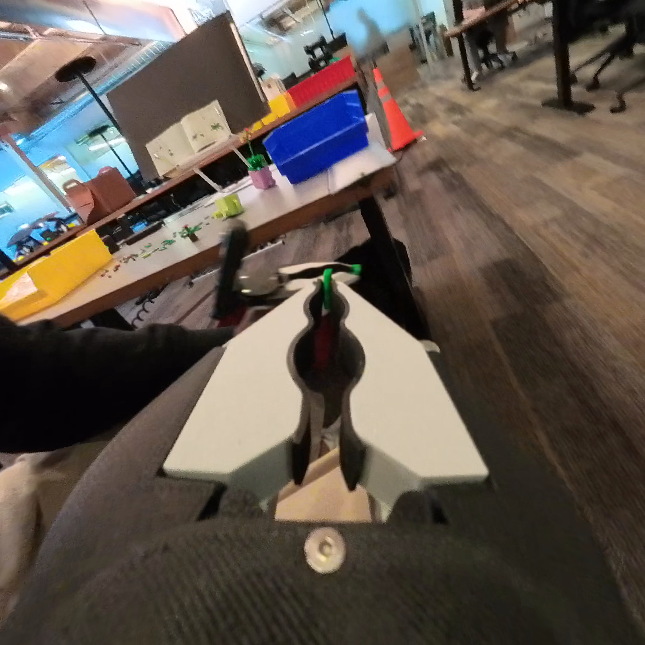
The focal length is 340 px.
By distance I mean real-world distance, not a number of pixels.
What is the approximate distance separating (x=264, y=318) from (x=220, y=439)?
0.045 metres

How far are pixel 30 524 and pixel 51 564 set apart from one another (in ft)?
1.217

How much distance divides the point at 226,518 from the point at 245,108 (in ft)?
3.684

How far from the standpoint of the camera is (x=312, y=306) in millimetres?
117

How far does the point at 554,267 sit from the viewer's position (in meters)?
1.158

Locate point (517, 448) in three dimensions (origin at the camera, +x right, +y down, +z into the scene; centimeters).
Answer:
(4.0, 2.6, 7.1)

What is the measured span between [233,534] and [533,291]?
1289 millimetres

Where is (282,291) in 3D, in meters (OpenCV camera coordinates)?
(-0.051, -0.041, 0.433)

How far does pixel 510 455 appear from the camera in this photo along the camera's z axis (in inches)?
2.69

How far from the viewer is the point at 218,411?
77mm

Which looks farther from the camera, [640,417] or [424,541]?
[640,417]

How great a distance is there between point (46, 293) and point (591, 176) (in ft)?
6.808

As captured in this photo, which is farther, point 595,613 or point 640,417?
point 640,417

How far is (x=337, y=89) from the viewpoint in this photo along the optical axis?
1938mm

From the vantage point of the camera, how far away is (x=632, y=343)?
840 millimetres

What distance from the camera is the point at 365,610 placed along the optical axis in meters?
0.045

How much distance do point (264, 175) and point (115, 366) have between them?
611mm

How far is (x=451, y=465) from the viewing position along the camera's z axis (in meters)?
0.066

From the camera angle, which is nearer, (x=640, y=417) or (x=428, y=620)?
(x=428, y=620)

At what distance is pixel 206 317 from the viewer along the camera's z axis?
2.190 meters

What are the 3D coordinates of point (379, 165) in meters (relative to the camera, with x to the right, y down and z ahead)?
(0.087, -0.240, 0.511)
